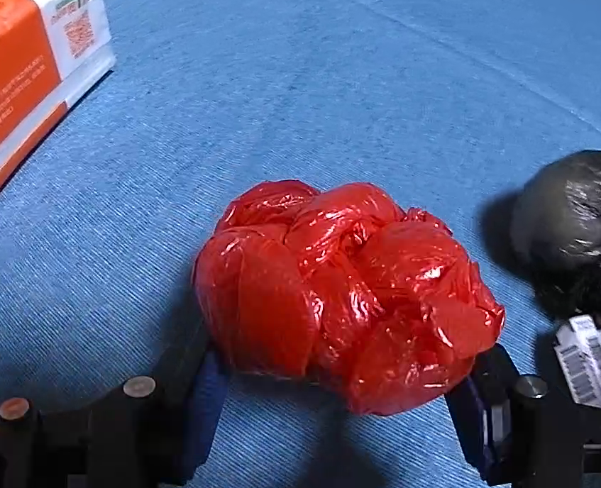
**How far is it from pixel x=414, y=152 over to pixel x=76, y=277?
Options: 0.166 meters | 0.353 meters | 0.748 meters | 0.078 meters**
0.166 meters

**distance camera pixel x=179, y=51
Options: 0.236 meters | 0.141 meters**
0.236 meters

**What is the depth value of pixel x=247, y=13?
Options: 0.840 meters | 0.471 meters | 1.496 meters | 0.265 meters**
0.265 meters

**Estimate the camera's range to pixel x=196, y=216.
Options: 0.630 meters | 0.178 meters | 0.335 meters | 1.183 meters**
0.178 meters

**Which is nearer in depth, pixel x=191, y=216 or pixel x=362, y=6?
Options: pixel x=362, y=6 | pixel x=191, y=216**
pixel x=191, y=216

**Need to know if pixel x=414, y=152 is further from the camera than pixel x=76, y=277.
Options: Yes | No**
Yes

